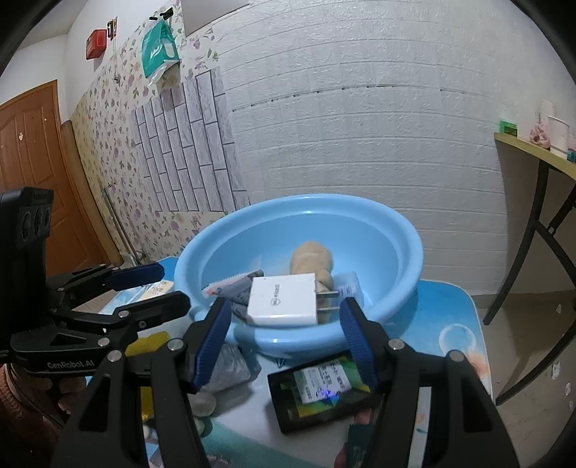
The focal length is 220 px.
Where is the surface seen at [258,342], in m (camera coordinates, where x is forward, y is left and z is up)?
(0.122, 0.016, -0.060)

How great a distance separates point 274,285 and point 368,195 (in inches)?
23.94

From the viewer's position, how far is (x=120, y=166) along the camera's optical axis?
1027 millimetres

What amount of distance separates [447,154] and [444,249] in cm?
34.2

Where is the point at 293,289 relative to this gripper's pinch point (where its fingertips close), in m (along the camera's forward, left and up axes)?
(0.024, -0.004, 0.004)

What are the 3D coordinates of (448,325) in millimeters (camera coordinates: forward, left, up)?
(189, -185, -94)

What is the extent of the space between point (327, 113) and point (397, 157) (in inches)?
9.74

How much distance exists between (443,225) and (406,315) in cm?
57.7

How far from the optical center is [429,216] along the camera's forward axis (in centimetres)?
62.1

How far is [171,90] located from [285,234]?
846mm

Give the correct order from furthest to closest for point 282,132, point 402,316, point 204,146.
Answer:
point 204,146
point 282,132
point 402,316

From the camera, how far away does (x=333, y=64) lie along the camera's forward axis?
1.559 feet

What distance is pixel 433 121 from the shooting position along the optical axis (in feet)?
1.506

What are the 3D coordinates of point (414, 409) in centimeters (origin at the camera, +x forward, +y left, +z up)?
(4.1, -3.6, -4.7)

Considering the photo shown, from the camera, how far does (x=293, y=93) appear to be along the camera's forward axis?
0.567 m

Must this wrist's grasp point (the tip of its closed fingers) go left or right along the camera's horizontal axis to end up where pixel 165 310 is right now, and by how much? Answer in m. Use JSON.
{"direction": "left", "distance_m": 0.080}

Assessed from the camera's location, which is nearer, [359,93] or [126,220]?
[359,93]

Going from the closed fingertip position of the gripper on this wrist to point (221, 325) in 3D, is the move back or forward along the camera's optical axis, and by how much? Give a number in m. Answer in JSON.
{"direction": "back", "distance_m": 0.032}

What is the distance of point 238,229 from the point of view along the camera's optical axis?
0.310 m

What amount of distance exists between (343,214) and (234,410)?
0.897 feet

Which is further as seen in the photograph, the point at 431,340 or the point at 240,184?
the point at 240,184

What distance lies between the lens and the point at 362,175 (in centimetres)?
64.1

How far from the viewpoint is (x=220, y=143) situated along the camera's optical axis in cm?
74.7

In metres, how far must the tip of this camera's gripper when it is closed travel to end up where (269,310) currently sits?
0.020

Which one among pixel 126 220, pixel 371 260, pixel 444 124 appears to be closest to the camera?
pixel 371 260

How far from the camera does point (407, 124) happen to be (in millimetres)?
500

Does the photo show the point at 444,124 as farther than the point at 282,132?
No
